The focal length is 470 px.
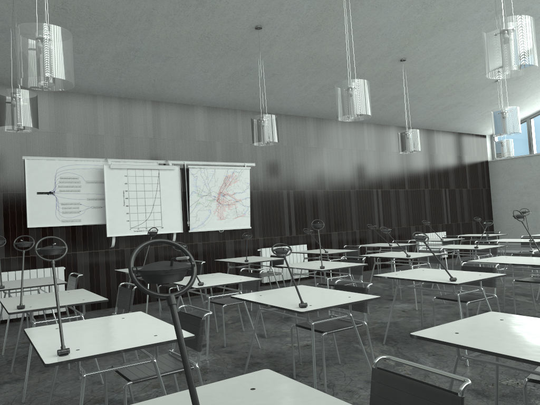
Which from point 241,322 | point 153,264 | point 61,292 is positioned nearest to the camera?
point 153,264

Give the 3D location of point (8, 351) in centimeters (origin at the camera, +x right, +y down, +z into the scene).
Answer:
(-270, 154, 483)

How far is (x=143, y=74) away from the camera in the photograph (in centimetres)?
691

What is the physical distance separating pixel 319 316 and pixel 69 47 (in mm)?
4048

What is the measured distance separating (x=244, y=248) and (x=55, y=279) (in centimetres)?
616

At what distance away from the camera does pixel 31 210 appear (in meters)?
6.48

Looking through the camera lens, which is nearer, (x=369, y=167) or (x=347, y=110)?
(x=347, y=110)

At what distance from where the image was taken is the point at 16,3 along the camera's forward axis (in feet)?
17.0

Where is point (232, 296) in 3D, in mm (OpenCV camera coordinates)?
(-283, 716, 3559)

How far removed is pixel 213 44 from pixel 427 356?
4.91m

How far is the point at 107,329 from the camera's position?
2.65m

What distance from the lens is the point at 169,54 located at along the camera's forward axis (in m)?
6.60

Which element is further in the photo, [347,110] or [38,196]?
[38,196]

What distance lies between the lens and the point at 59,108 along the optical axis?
683 centimetres

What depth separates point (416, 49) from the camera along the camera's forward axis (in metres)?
7.90

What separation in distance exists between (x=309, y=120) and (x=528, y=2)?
417 centimetres

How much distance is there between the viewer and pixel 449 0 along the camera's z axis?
6807mm

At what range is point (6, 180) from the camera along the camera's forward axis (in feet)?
20.9

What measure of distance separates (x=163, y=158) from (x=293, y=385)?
6.44 metres

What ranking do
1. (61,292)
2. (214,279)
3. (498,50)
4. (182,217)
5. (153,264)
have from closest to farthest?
(153,264), (498,50), (61,292), (214,279), (182,217)

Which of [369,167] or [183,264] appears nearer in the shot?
[183,264]

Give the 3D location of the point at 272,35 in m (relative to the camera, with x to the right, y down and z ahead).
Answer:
(0.04, -2.40, 6.71)

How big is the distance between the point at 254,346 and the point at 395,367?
1.42m
